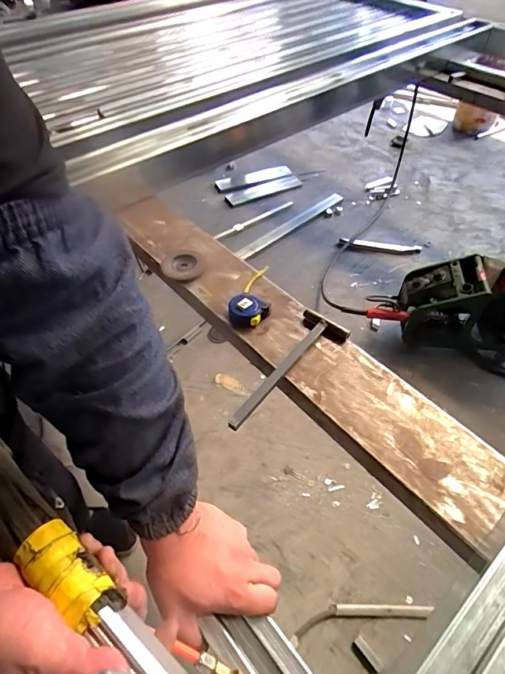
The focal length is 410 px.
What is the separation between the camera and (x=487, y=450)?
605mm

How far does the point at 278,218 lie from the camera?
204.4 centimetres

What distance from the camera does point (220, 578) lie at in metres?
0.39

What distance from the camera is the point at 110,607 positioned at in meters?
0.29

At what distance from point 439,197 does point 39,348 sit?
2.23 meters

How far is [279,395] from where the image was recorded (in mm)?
1426

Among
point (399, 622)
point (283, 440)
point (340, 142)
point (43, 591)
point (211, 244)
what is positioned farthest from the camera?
point (340, 142)

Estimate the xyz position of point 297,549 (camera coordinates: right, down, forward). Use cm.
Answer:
(12.8, 59.6, 114.4)

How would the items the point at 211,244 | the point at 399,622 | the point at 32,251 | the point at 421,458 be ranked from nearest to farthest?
the point at 32,251 → the point at 421,458 → the point at 211,244 → the point at 399,622

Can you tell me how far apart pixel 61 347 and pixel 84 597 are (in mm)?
182

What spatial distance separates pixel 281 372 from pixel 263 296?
18.3 centimetres

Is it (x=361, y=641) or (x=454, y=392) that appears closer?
(x=361, y=641)

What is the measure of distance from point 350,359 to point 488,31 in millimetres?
1521

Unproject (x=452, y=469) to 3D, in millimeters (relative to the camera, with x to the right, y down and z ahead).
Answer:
(291, 192, 592)

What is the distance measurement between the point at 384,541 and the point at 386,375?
27.53 inches

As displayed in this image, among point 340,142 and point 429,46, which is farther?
point 340,142

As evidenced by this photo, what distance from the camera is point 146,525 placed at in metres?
0.37

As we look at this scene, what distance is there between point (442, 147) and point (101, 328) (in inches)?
100.92

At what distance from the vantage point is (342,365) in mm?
712

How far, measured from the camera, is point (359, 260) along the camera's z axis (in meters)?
1.81

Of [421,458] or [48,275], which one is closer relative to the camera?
[48,275]

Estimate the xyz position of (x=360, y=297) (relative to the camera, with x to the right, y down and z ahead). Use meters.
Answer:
(0.441, -0.162, 1.664)

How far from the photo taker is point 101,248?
27.7 cm
